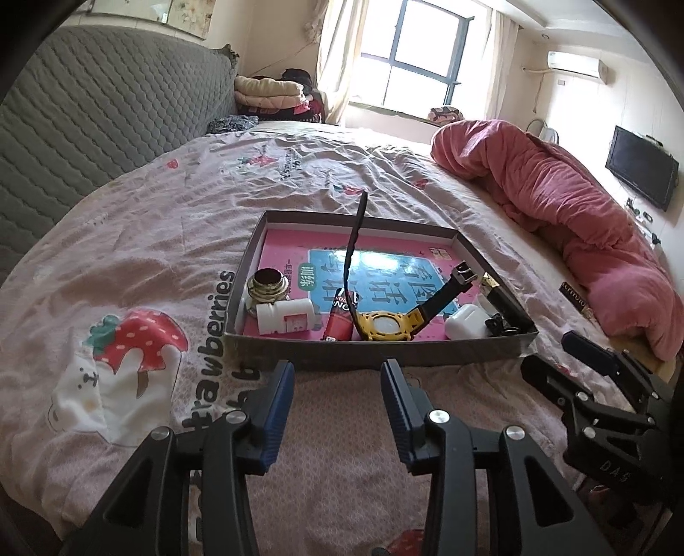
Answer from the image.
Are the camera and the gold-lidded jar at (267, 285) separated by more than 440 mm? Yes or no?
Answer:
no
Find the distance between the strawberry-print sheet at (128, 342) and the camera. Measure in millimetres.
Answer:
It's roughly 171 mm from the lens.
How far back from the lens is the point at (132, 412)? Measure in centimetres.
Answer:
The camera is 13.8 cm from the point at (132, 412).
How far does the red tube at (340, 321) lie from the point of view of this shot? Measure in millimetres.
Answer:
226 mm or so.
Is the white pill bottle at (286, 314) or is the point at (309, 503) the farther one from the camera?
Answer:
The white pill bottle at (286, 314) is the farther one.
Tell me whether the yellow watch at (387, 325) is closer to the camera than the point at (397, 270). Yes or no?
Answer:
yes
